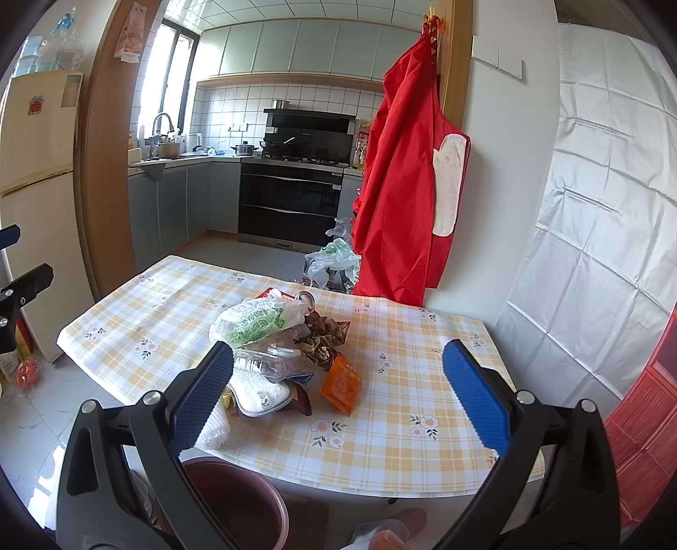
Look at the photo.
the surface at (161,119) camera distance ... 1.683 meters.
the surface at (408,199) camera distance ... 0.682 meters.
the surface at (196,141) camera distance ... 2.186 meters.
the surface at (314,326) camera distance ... 0.578 meters.
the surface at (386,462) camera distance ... 0.352 meters.
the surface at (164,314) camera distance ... 0.585 meters.
